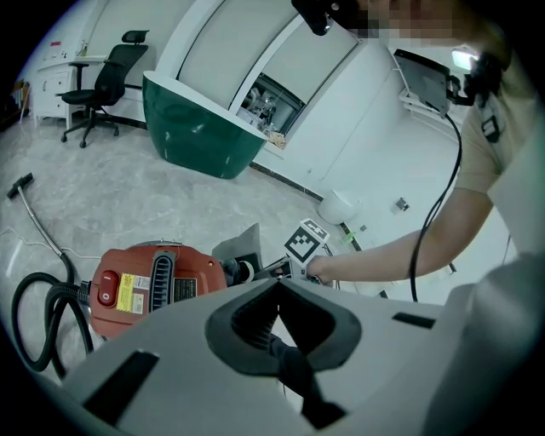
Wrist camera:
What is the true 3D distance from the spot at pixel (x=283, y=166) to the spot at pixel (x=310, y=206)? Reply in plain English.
Close to 75cm.
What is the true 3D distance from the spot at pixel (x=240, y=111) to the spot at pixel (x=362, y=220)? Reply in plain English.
Close to 244cm.
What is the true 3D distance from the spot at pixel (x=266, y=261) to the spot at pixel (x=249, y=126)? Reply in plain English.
Close to 134cm.
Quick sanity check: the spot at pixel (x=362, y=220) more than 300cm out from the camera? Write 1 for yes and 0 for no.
0
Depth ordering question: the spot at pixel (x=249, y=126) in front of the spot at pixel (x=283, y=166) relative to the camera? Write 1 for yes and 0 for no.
1
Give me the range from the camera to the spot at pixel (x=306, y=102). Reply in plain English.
138cm, roughly.
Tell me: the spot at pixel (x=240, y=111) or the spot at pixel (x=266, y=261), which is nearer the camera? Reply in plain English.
The spot at pixel (x=266, y=261).
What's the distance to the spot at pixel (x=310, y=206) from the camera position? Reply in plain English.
201cm.
